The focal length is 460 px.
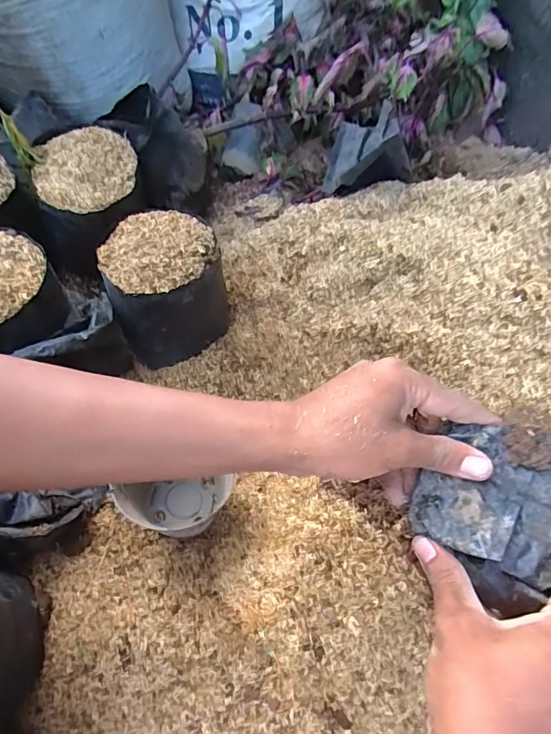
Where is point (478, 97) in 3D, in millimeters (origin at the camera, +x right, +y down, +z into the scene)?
(397, -536, 1077)

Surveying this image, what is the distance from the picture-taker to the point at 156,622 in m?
0.419

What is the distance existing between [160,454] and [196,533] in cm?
28.2

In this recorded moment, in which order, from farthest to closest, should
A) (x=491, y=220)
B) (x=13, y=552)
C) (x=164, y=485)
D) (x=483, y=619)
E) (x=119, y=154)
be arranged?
(x=491, y=220)
(x=119, y=154)
(x=164, y=485)
(x=13, y=552)
(x=483, y=619)

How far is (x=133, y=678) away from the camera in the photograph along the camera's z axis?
40.3 centimetres

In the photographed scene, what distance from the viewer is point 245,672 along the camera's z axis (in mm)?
392

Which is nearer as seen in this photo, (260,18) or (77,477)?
(77,477)

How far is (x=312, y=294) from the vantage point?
2.386 feet

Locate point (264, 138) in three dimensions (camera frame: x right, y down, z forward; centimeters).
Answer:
(-2.9, -37.3, 82.4)

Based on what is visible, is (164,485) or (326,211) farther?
(326,211)

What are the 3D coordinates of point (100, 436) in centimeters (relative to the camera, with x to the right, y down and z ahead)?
(-10.1, 4.1, 24.7)

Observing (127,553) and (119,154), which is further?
(119,154)

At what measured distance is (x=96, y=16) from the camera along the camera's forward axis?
2.420 feet

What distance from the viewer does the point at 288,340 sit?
0.693 meters

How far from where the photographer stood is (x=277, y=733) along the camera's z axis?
365mm

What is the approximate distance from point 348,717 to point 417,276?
559 millimetres

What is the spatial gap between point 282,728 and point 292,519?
0.650ft

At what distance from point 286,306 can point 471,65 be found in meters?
0.682

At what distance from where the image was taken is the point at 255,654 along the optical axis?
402 millimetres

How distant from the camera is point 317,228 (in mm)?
752

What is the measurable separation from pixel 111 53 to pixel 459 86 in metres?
0.685

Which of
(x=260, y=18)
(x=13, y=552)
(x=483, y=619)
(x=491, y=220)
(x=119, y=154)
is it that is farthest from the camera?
(x=260, y=18)

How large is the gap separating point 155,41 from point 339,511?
0.892 m
